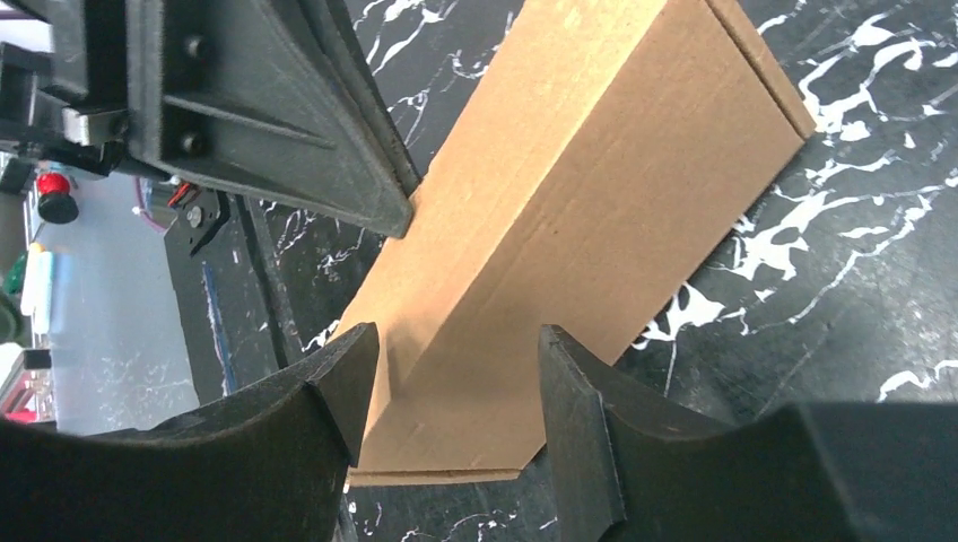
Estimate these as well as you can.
Q1. Is the box seen at x=633, y=124 on the gripper's right or left side? Use a full sentence.
A1. To bring the tool in line with the box seen at x=633, y=124, nudge it right.

Q2. How far forward, along the gripper's axis, is the box seen at x=633, y=124 from the tips of the jaws? I need it in inches. Use a full sentence.
A2. The forward distance from the fingertips along the gripper's axis to the box seen at x=633, y=124 is 1.3 in.

